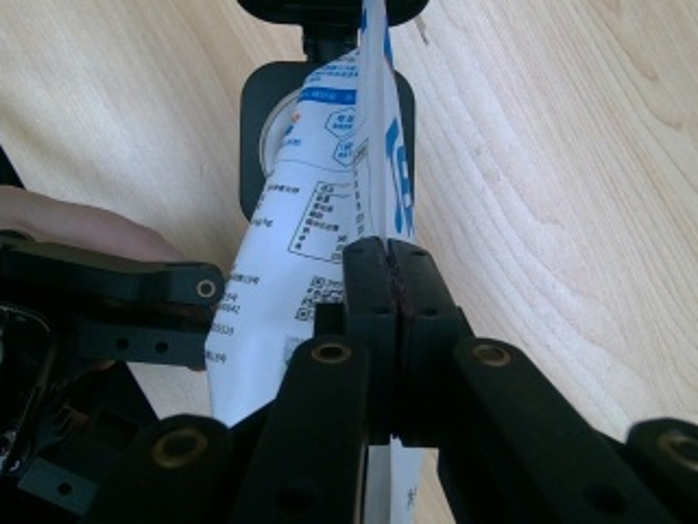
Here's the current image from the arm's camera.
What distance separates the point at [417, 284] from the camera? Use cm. Estimated at 9.1 cm.
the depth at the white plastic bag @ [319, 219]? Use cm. Close to 14.9 cm.
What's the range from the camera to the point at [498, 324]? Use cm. The depth is 28.7 cm.
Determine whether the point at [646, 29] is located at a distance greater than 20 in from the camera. nope
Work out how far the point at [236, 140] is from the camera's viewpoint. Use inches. 10.8 in, roughly.
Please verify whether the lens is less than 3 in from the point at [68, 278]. nope
